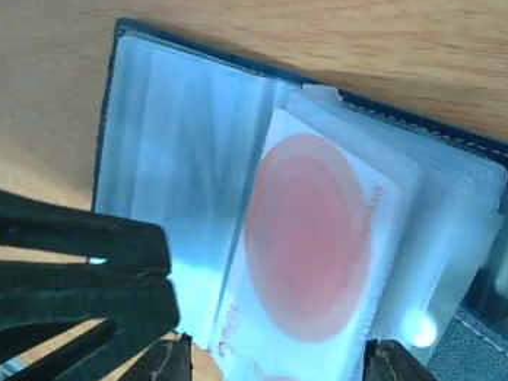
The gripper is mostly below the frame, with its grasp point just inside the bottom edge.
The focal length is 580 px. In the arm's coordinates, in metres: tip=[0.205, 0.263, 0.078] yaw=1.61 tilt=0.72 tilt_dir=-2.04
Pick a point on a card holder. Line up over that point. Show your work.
Card holder: at (489, 359)
Going straight down, the gripper lands at: (397, 295)
Error right in the picture ≈ 0.020 m
Error up in the picture ≈ -0.013 m
Picture right, in the arm's axes = (cos(yaw), sin(yaw)) = (cos(1.61), sin(1.61)) = (-0.039, 0.999)
Picture up, in the arm's axes = (-sin(yaw), cos(yaw)) = (-0.999, -0.039)
Move = error right × picture right + error up × picture up = 0.020 × (-0.039, 0.999) + (-0.013) × (-0.999, -0.039) = (0.012, 0.020) m
Target = tip + move = (0.205, 0.263) + (0.012, 0.020) = (0.217, 0.283) m
Length of the move = √(0.012² + 0.020²) = 0.023 m
Already lined up (within 0.02 m)? 0.023 ≥ 0.02, so no
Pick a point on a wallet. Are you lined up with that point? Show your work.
Wallet: at (187, 105)
Going straight down, the gripper lands at: (397, 295)
Error right in the picture ≈ -0.082 m
Error up in the picture ≈ 0.042 m
Picture right, in the arm's axes = (cos(yaw), sin(yaw)) = (cos(1.61), sin(1.61)) = (-0.039, 0.999)
Picture up, in the arm's axes = (-sin(yaw), cos(yaw)) = (-0.999, -0.039)
Move = error right × picture right + error up × picture up = -0.082 × (-0.039, 0.999) + 0.042 × (-0.999, -0.039) = (-0.039, -0.084) m
Target = tip + move = (0.205, 0.263) + (-0.039, -0.084) = (0.166, 0.179) m
Length of the move = √((-0.039)² + (-0.084)²) = 0.093 m
Lined up (within 0.02 m)? 0.093 ≥ 0.02, so no
